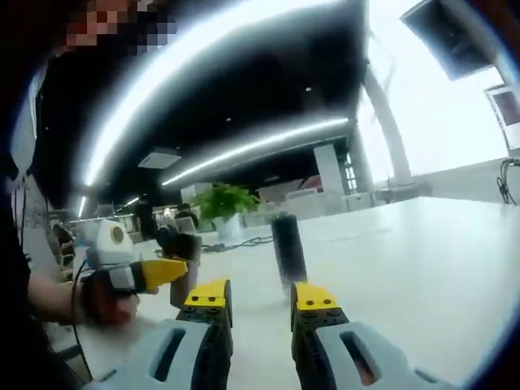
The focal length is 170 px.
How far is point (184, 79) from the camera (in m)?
1.620
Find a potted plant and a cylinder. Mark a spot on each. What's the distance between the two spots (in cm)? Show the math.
Potted plant: pixel (225, 203), depth ≈ 87.4 cm
Cylinder: pixel (287, 248), depth ≈ 20.0 cm
Difference in the image plane ≈ 24.3 cm
Depth difference = 87.4 − 20.0 = 67.4 cm
Straight-line distance = √(difference in the image plane² + depth difference²) = √(24.3² + 67.4²) = 71.6 cm
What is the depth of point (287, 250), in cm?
20.0
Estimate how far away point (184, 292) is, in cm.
15.0
